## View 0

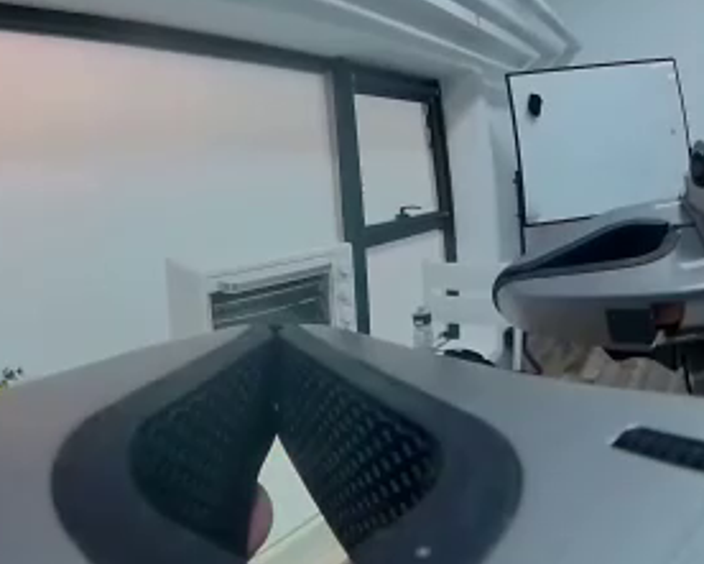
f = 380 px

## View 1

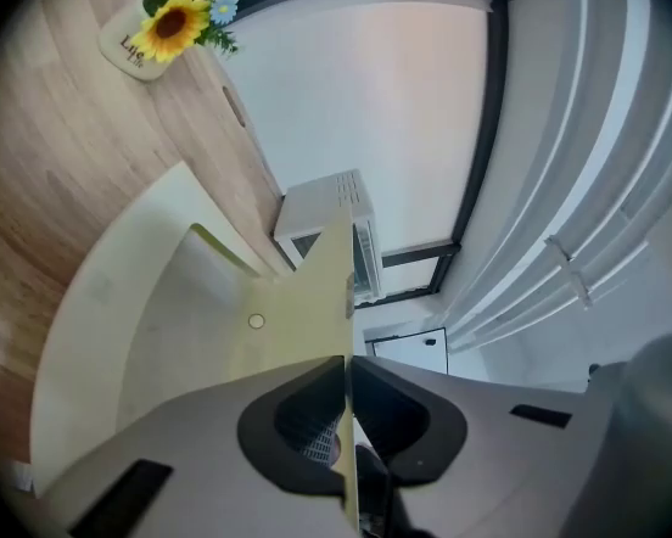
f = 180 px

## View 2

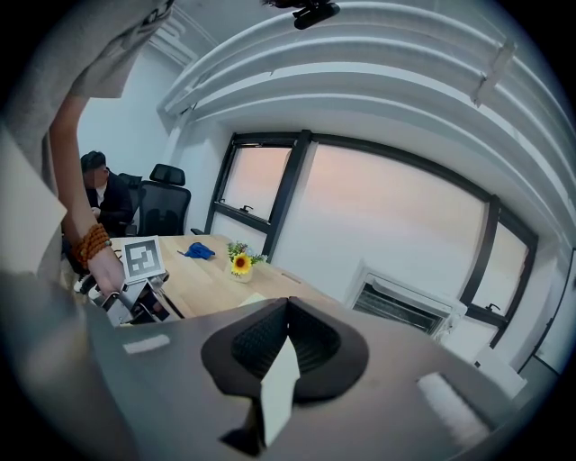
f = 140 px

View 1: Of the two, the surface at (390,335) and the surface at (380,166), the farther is the surface at (390,335).
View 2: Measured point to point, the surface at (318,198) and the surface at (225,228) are one hundred four centimetres apart.
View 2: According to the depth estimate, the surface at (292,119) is eighty-seven centimetres from the camera.
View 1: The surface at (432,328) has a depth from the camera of two hundred thirty-six centimetres.
